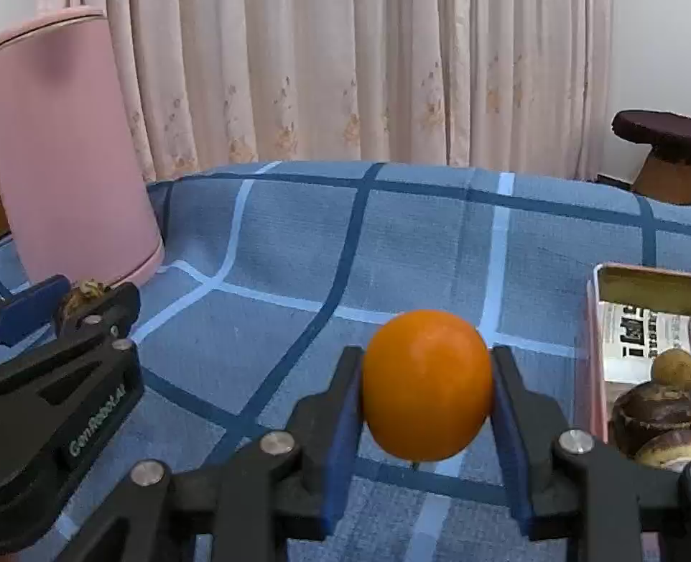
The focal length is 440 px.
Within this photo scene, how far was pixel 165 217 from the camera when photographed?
0.405 metres

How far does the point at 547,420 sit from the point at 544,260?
208mm

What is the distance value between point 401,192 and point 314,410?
0.809ft

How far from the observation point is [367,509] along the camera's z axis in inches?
6.51

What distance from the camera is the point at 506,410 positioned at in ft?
0.287

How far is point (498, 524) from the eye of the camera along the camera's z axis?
14.9 cm

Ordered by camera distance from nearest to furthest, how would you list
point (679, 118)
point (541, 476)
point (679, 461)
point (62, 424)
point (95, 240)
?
point (541, 476), point (62, 424), point (679, 461), point (95, 240), point (679, 118)

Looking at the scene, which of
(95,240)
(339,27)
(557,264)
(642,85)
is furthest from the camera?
(642,85)

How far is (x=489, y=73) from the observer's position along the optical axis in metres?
1.426

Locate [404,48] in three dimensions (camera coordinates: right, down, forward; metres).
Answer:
(0.158, -0.695, 1.183)

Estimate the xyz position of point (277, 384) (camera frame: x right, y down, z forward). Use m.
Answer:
(-0.038, 0.056, 0.235)

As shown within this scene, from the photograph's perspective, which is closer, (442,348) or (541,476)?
(541,476)

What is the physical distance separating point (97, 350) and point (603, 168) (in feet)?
8.735

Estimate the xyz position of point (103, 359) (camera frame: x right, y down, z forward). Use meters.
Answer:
(-0.074, 0.024, 0.118)

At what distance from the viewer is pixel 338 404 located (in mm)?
92

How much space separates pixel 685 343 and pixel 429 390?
0.211 m

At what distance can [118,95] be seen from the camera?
300mm

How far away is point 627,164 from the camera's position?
2.056m

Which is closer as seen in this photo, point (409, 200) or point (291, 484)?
point (291, 484)

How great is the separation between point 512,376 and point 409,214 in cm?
22.1

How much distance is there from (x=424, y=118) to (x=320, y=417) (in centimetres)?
131.1

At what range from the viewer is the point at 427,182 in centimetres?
31.3

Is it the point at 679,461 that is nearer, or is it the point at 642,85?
the point at 679,461
